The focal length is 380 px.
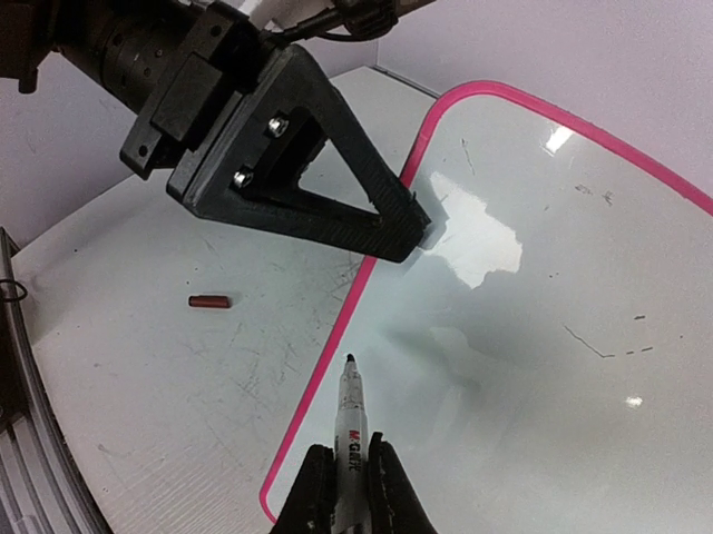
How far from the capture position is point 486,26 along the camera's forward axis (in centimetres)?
50.6

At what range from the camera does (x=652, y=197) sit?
0.109m

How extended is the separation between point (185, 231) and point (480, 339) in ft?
1.246

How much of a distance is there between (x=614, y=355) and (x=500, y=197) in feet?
0.256

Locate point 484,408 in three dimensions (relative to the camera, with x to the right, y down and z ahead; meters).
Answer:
(0.059, 0.061, 0.152)

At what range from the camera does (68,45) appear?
0.426 ft

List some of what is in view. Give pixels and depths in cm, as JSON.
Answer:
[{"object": "marker", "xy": [350, 406], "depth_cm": 11.3}]

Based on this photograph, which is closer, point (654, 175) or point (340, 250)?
point (654, 175)

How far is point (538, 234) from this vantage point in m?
0.132

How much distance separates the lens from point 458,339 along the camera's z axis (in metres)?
0.153

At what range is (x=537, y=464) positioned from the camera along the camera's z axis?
0.143 metres

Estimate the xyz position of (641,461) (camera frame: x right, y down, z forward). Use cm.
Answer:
(12.8, 8.5, 12.0)

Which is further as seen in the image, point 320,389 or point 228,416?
point 228,416

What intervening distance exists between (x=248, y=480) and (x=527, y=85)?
2.100 feet

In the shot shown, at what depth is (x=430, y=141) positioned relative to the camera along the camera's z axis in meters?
0.145

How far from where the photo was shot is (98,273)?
38.8 cm

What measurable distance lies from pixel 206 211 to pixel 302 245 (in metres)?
0.294
